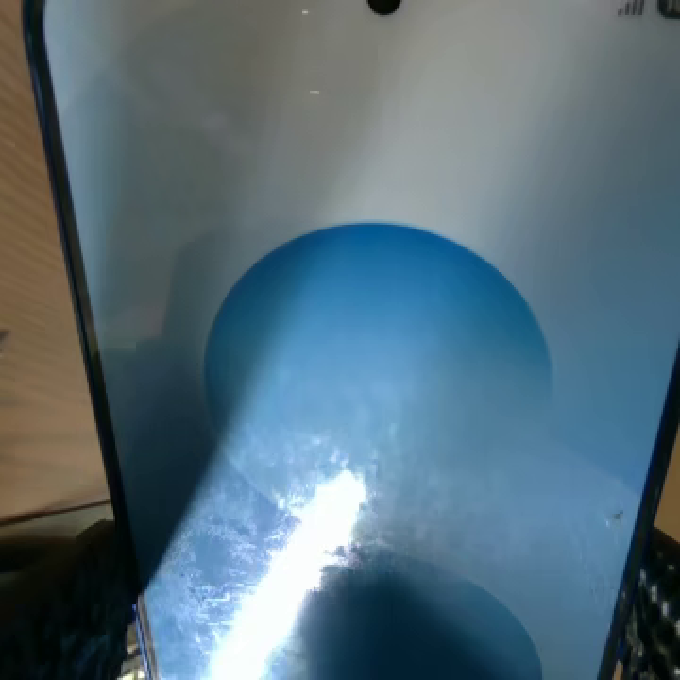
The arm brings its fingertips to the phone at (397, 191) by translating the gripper zero inches to the right, two inches up and zero inches back.
